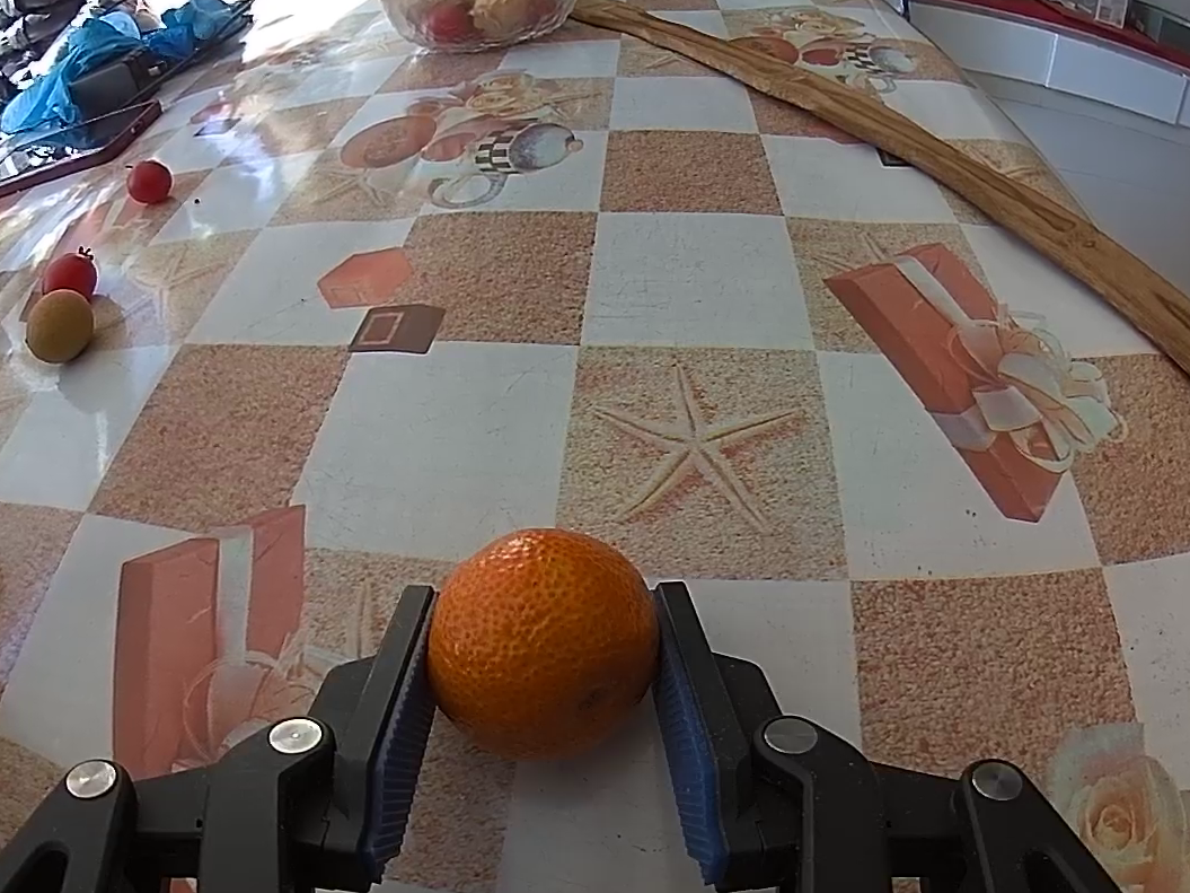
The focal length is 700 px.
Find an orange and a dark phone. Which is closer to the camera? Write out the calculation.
Orange: at (540, 649), depth ~ 9.2 cm
Dark phone: at (89, 145), depth ~ 35.5 cm
Compare the depths: 9.2 < 35.5
Answer: orange
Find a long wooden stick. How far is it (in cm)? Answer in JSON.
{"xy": [1092, 262], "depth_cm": 16.4}
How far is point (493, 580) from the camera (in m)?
0.098
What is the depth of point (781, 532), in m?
0.137
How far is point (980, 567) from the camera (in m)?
0.123
